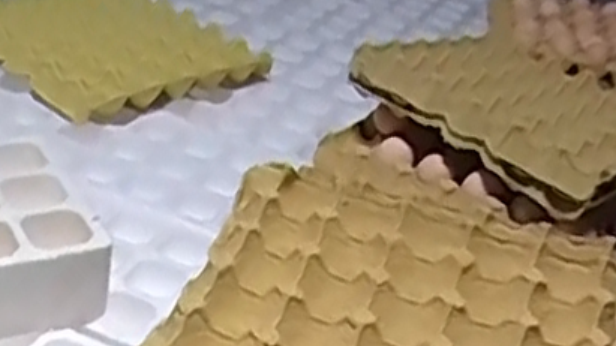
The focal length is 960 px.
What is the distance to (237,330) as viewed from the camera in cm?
60.1

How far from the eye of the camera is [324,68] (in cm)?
145.9

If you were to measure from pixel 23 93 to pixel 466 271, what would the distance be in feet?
2.142

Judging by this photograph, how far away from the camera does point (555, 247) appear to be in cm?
75.8

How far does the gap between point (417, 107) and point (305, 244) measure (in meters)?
0.387

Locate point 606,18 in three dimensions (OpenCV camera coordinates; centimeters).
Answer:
(58.7, -30.4, 191.4)

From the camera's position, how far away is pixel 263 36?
1541mm

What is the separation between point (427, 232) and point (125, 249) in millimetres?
304

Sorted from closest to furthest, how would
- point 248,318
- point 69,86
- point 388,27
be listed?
point 248,318 < point 69,86 < point 388,27

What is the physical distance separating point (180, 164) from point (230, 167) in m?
0.056

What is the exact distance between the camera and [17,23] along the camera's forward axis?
48.60 inches

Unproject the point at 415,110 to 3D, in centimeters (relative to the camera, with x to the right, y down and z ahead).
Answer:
(11.5, -6.7, 102.7)

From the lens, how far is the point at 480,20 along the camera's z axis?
6.151 feet

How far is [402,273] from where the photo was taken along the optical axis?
70.2 centimetres

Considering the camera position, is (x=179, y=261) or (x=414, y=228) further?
(x=179, y=261)

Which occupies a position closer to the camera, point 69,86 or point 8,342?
point 8,342

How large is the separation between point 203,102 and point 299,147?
5.88 inches

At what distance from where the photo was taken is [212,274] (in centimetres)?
62.2

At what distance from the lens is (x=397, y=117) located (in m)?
1.057

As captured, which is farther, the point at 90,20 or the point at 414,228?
the point at 90,20

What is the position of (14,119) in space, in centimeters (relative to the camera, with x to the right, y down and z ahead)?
(-33.6, -6.2, 108.8)

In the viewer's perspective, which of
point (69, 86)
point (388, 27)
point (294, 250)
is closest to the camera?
point (294, 250)

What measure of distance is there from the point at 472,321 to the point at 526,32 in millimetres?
1134
